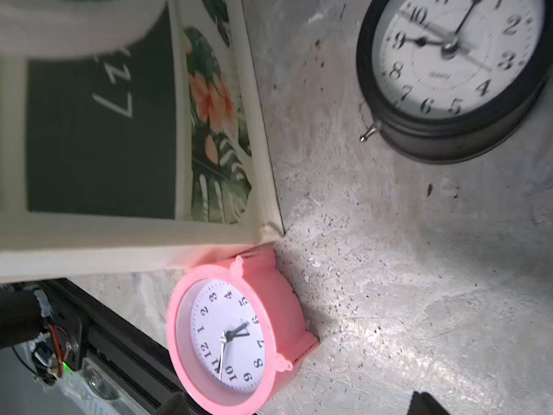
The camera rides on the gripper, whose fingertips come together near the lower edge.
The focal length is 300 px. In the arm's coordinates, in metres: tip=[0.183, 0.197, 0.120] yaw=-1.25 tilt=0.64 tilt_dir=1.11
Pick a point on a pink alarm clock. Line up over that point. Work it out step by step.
Pink alarm clock: pixel (229, 346)
Spot straight below the gripper: (377, 318)
Offset right in the picture ≈ -0.105 m
Offset up in the picture ≈ -0.028 m
Picture right, in the arm's axes = (cos(yaw), sin(yaw)) = (cos(-1.25), sin(-1.25)) = (0.315, -0.949)
Picture up, in the arm's axes = (-sin(yaw), cos(yaw)) = (0.949, 0.315)
Move = offset right × picture right + offset up × picture up = -0.105 × (0.315, -0.949) + (-0.028) × (0.949, 0.315) = (-0.060, 0.091) m
Target = tip + move = (0.183, 0.197) + (-0.060, 0.091) = (0.123, 0.288) m
Distance to move = √((-0.060)² + 0.091²) = 0.109 m
Already lined up (within 0.02 m)? 0.109 ≥ 0.02, so no
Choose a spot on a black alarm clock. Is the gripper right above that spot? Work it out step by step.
Black alarm clock: pixel (453, 55)
Spot straight below the gripper: (377, 318)
Offset right in the picture ≈ 0.043 m
Offset up in the picture ≈ 0.131 m
Picture right, in the arm's axes = (cos(yaw), sin(yaw)) = (cos(-1.25), sin(-1.25)) = (0.315, -0.949)
Picture up, in the arm's axes = (-sin(yaw), cos(yaw)) = (0.949, 0.315)
Move = offset right × picture right + offset up × picture up = 0.043 × (0.315, -0.949) + 0.131 × (0.949, 0.315) = (0.138, 0.000) m
Target = tip + move = (0.183, 0.197) + (0.138, 0.000) = (0.321, 0.197) m
Distance to move = √(0.138² + 0.000²) = 0.138 m
Lined up (within 0.02 m)? 0.138 ≥ 0.02, so no
